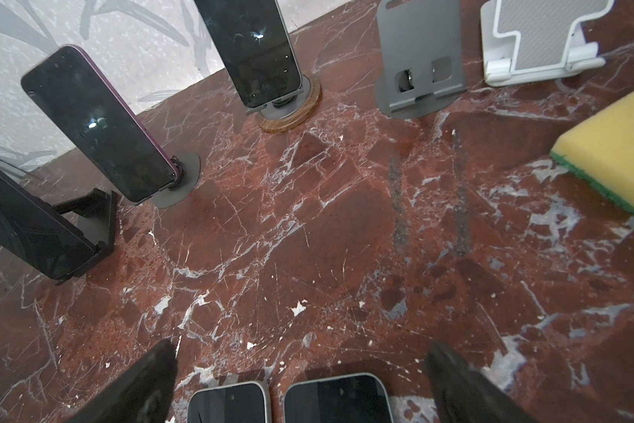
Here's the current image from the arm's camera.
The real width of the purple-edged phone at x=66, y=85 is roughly 2.8 inches.
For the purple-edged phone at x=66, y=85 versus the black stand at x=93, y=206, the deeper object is the black stand.
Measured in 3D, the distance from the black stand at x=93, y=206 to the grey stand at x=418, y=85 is 18.5 inches.
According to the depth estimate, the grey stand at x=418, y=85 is 8.7 inches from the camera.
